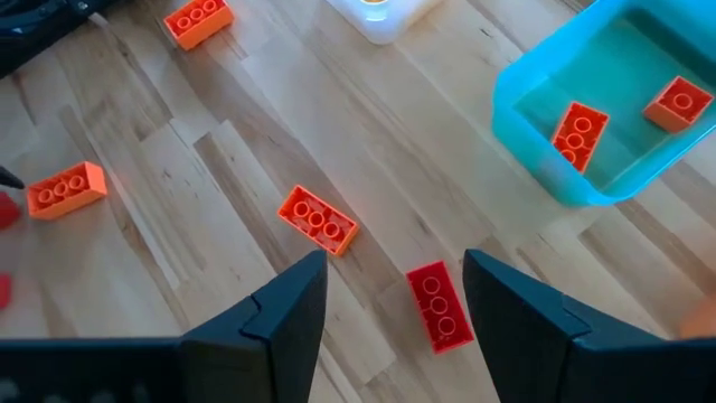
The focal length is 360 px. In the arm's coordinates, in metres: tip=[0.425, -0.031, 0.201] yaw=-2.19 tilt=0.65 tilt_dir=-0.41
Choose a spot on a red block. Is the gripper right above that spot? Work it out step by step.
Red block: pixel (429, 279)
Spot straight below the gripper: (416, 289)
Gap right in the picture: about 0.011 m
Gap up in the picture: about 0.008 m
Picture right, in the arm's axes = (cos(yaw), sin(yaw)) = (cos(-2.19), sin(-2.19)) = (-0.580, -0.814)
Picture up, in the arm's axes = (-sin(yaw), cos(yaw)) = (0.814, -0.580)
Move = gap right * picture right + gap up * picture up = 0.011 * (-0.580, -0.814) + 0.008 * (0.814, -0.580) = (0.000, -0.014) m
Target = tip + move = (0.425, -0.031) + (0.000, -0.014) = (0.425, -0.045) m
Length of the move = sqrt(0.000^2 + (-0.014)^2) = 0.014 m
Lined up (within 0.02 m)? 0.014 < 0.02, so yes
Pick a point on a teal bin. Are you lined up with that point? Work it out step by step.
Teal bin: pixel (634, 43)
Spot straight below the gripper: (416, 289)
Gap right in the picture: about 0.211 m
Gap up in the picture: about 0.223 m
Picture right, in the arm's axes = (cos(yaw), sin(yaw)) = (cos(-2.19), sin(-2.19)) = (-0.580, -0.814)
Picture up, in the arm's axes = (-sin(yaw), cos(yaw)) = (0.814, -0.580)
Move = gap right * picture right + gap up * picture up = 0.211 * (-0.580, -0.814) + 0.223 * (0.814, -0.580) = (0.059, -0.301) m
Target = tip + move = (0.425, -0.031) + (0.059, -0.301) = (0.484, -0.332) m
Length of the move = sqrt(0.059^2 + (-0.301)^2) = 0.307 m
Lined up (within 0.02 m)? 0.307 >= 0.02, so no
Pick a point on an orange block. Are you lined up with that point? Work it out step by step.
Orange block: pixel (68, 190)
Spot straight below the gripper: (416, 289)
Gap right in the picture: about -0.329 m
Gap up in the picture: about 0.092 m
Picture right, in the arm's axes = (cos(yaw), sin(yaw)) = (cos(-2.19), sin(-2.19)) = (-0.580, -0.814)
Picture up, in the arm's axes = (-sin(yaw), cos(yaw)) = (0.814, -0.580)
Move = gap right * picture right + gap up * picture up = -0.329 * (-0.580, -0.814) + 0.092 * (0.814, -0.580) = (0.266, 0.214) m
Target = tip + move = (0.425, -0.031) + (0.266, 0.214) = (0.691, 0.183) m
Length of the move = sqrt(0.266^2 + 0.214^2) = 0.341 m
Lined up (within 0.02 m)? 0.341 >= 0.02, so no
